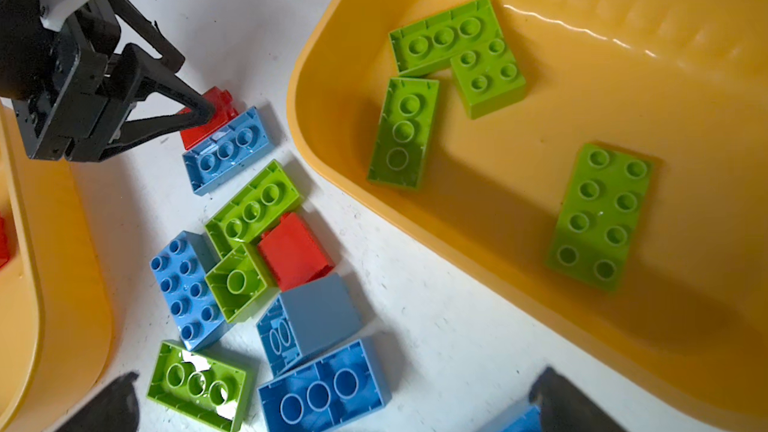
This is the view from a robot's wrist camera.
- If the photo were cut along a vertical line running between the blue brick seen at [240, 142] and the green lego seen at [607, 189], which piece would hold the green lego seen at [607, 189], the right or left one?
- right
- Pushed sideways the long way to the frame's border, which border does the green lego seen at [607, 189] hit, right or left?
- left
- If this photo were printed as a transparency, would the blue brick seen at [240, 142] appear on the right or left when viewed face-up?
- left
